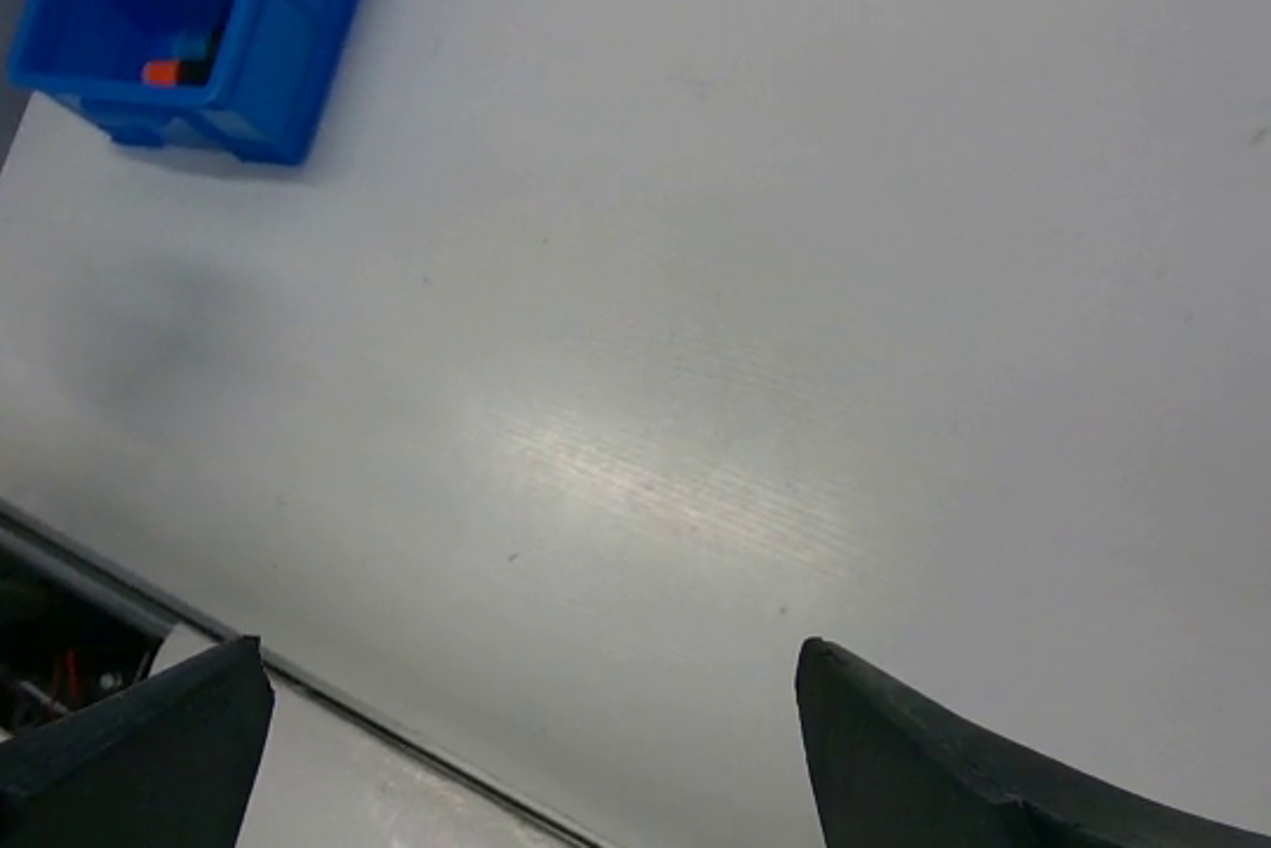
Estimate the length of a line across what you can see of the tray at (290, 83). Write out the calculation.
Physical size ≈ 21.4 cm
Edges: (10, 76), (334, 76)
Size in the image = 334 - 10 = 324 px
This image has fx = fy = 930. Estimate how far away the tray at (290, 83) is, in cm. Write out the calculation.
Depth = focal length * physical size / size in the image = 930 * 21.4 / 324 = 61.4 cm
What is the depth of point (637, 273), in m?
0.491
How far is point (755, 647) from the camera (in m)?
0.438
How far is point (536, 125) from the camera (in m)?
0.530
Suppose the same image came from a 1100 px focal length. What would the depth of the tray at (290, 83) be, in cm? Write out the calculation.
Depth = focal length * physical size / size in the image = 1100 * 21.4 / 324 = 72.7 cm
